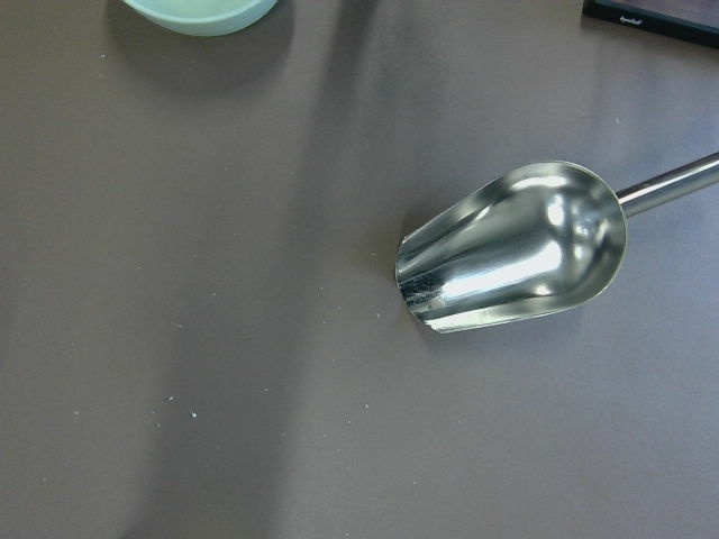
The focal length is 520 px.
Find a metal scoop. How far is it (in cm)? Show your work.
Location: (512, 247)
Endpoints: (546, 163), (574, 305)
Span in pixels = sqrt((574 - 546)**2 + (305 - 163)**2) = 145 px
Actual span ~ 9.2 cm
Depth = focal length * actual span / span in pixels = 520 * 9.2 / 145 = 33.0 cm
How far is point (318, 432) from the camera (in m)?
0.35
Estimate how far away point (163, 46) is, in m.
0.37
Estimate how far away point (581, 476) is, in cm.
35.7
